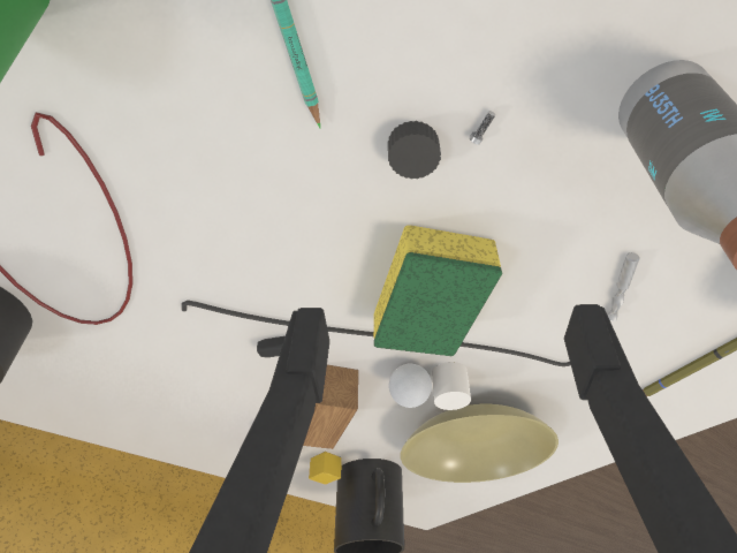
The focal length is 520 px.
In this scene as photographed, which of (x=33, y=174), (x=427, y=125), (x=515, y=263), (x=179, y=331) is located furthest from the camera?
(x=179, y=331)

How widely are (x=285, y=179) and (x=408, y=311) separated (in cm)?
12.7

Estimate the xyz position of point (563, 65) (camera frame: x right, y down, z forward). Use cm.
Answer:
(10.6, -11.4, 27.1)

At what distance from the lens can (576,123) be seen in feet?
0.974

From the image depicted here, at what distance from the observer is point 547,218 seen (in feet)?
1.153

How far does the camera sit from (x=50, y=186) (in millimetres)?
339

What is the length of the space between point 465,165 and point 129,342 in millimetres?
326

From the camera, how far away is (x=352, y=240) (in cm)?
37.0

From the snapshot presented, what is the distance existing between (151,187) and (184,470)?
59.0 cm

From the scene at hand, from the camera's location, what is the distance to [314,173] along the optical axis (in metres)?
0.328

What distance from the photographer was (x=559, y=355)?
0.477 m

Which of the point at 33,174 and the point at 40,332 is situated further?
the point at 40,332

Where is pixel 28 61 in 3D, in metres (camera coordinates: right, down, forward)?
(-0.172, -0.110, 0.280)

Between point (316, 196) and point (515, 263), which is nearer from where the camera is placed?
point (316, 196)

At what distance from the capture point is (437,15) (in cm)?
25.5

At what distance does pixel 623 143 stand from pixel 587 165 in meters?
0.024

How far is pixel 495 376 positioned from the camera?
50.4cm
